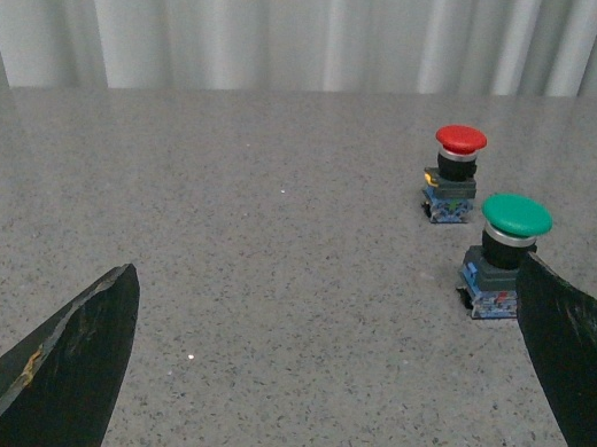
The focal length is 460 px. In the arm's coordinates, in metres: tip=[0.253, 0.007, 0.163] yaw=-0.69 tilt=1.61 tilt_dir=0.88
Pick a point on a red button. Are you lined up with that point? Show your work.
Red button: at (454, 173)
Where the gripper would land if it went straight down: below the image
Gap right in the image ≈ 0.138 m
Gap up in the image ≈ 0.250 m
Image right, in the arm's axes = (cos(yaw), sin(yaw)) = (cos(-0.69), sin(-0.69)) = (0.771, -0.637)
Image up, in the arm's axes = (-sin(yaw), cos(yaw)) = (0.637, 0.771)
Move = gap right × image right + gap up × image up = 0.138 × (0.771, -0.637) + 0.250 × (0.637, 0.771) = (0.266, 0.105) m
New position = tip + move = (0.253, 0.007) + (0.266, 0.105) = (0.519, 0.112) m
Distance to move = √(0.266² + 0.105²) = 0.286 m
Lined up (within 0.02 m)? 0.286 ≥ 0.02, so no
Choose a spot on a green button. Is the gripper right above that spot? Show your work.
Green button: at (502, 255)
Where the gripper would land if it went straight down: below the image
Gap right in the image ≈ 0.130 m
Gap up in the image ≈ 0.144 m
Image right, in the arm's axes = (cos(yaw), sin(yaw)) = (cos(-0.69), sin(-0.69)) = (0.771, -0.637)
Image up, in the arm's axes = (-sin(yaw), cos(yaw)) = (0.637, 0.771)
Move = gap right × image right + gap up × image up = 0.130 × (0.771, -0.637) + 0.144 × (0.637, 0.771) = (0.192, 0.028) m
New position = tip + move = (0.253, 0.007) + (0.192, 0.028) = (0.445, 0.035) m
Distance to move = √(0.192² + 0.028²) = 0.194 m
Lined up (within 0.02 m)? 0.194 ≥ 0.02, so no
